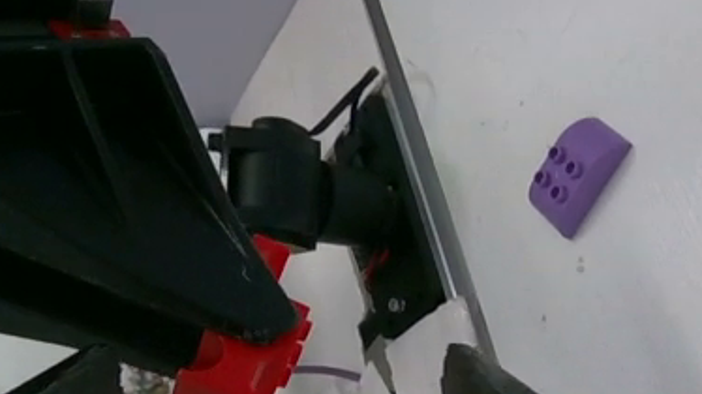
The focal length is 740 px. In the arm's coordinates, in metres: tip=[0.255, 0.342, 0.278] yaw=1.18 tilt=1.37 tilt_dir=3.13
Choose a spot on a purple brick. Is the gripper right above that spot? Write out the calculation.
Purple brick: at (577, 175)
Where the gripper would land: right of the image
Gap right in the image ≈ -0.124 m
Gap up in the image ≈ 0.131 m
Image right, in the arm's axes = (cos(yaw), sin(yaw)) = (cos(1.18), sin(1.18)) = (0.381, 0.925)
Image up, in the arm's axes = (-sin(yaw), cos(yaw)) = (-0.925, 0.381)
Move = gap right × image right + gap up × image up = -0.124 × (0.381, 0.925) + 0.131 × (-0.925, 0.381) = (-0.168, -0.065) m
Goal = tip + move = (0.255, 0.342) + (-0.168, -0.065) = (0.087, 0.277) m
Distance to move = √((-0.168)² + (-0.065)²) = 0.180 m
Lined up (within 0.02 m)? 0.180 ≥ 0.02, so no
